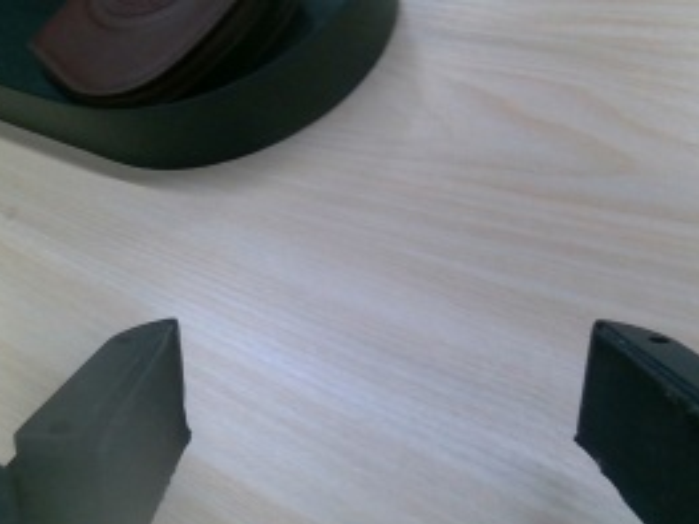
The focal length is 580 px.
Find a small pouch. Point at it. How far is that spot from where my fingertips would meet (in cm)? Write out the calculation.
Where the fingertips would meet: at (377, 352), depth ~ 11.2 cm
Small pouch: at (131, 51), depth ~ 20.6 cm
Forward = object depth - fingertip depth = 20.6 - 11.2 = 9.4 cm
Right of the fingertips ~ -8.0 cm
Down from the fingertips ~ -10.2 cm
Total distance = sqrt(forward**2 + right**2 + down**2) = sqrt(9.4**2 + (-8.0)**2 + (-10.2)**2) = 16.0 cm
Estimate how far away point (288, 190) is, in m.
0.197
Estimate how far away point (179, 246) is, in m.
0.197
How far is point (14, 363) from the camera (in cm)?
19.0
